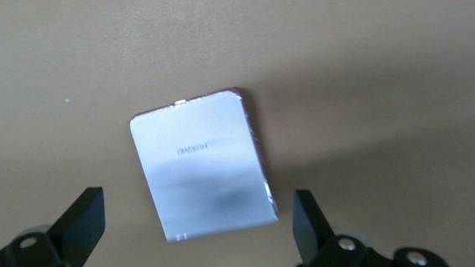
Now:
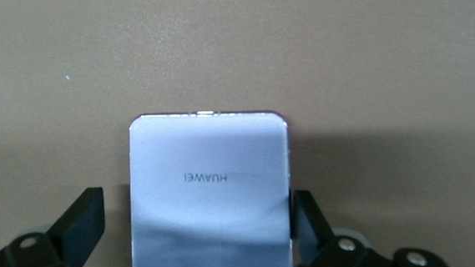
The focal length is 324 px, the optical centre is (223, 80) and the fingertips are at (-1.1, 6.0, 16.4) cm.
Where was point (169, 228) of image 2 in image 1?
[178, 195]
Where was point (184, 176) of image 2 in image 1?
[177, 151]
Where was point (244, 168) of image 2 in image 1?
[217, 135]
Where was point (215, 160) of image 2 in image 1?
[195, 134]
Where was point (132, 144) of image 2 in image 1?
[135, 139]
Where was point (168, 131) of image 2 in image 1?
[157, 122]
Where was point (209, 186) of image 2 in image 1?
[196, 154]
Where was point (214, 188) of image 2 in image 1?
[200, 154]
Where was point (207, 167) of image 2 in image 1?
[191, 141]
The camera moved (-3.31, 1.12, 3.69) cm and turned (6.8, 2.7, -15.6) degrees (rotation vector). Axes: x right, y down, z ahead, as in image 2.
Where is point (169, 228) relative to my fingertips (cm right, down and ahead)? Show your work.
In image 1: (178, 195)
Lens distortion: small
Without the rotation = (178, 195) rotated by (-6.8, -2.7, 15.6) degrees = (123, 222)
Disparity in x = 123 - 169 = -46 px
Pixels from centre = 123 - 223 = -100 px
Depth = (focal length · move right - pixels from centre · move ahead) / disparity = (324 · (-3.31) - (-100) · 3.69) / (-46) = (-1072.44 - (-369)) / (-46) = -703.44 / (-46) = 15.3 cm
Right of the camera = (x - centre x) · depth / focal length = (169 - 223) · 15.3 / 324 = -2.6 cm
Down from the camera = (y - centre y) · depth / focal length = (228 - 80) · 15.3 / 324 = 7.0 cm
Offset = (right, down, depth) - fingertips = (-2.6, 7.0, 15.3) - (-1.1, 6.0, 16.4) = (-1.5, 1.0, -1.1) cm
Between the fingers? yes
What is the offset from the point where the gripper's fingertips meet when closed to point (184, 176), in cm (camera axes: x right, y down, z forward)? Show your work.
In image 1: (177, 151)
Lens distortion: small
Without the rotation = (177, 151) rotated by (-6.8, -2.7, 15.6) degrees = (136, 175)
Disparity in x = 136 - 184 = -48 px
Pixels from centre = 136 - 223 = -87 px
Depth = (focal length · move right - pixels from centre · move ahead) / disparity = (324 · (-3.31) - (-87) · 3.69) / (-48) = (-1072.44 - (-321.03)) / (-48) = -751.41 / (-48) = 15.7 cm
Right of the camera = (x - centre x) · depth / focal length = (184 - 223) · 15.7 / 324 = -1.9 cm
Down from the camera = (y - centre y) · depth / focal length = (176 - 80) · 15.7 / 324 = 4.7 cm
Offset = (right, down, depth) - fingertips = (-1.9, 4.7, 15.7) - (-1.1, 6.0, 16.4) = (-0.8, -1.3, -0.7) cm
Between the fingers? maybe
